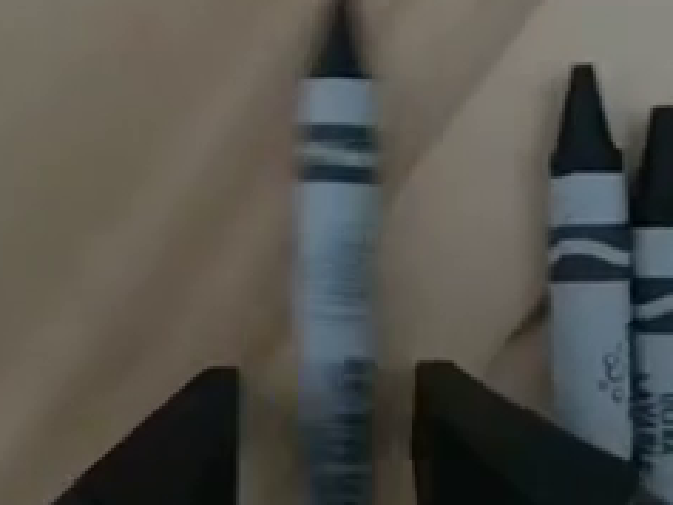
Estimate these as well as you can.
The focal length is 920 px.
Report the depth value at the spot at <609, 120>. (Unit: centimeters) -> 11.0 centimeters or so.
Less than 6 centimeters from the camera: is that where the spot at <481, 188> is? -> no
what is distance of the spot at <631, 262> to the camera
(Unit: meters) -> The depth is 0.108 meters.
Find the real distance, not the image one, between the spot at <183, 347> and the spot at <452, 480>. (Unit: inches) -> Approximately 1.4 inches.
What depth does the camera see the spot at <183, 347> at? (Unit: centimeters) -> About 10.9 centimeters from the camera.
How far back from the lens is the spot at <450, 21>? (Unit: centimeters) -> Roughly 10.9 centimeters.
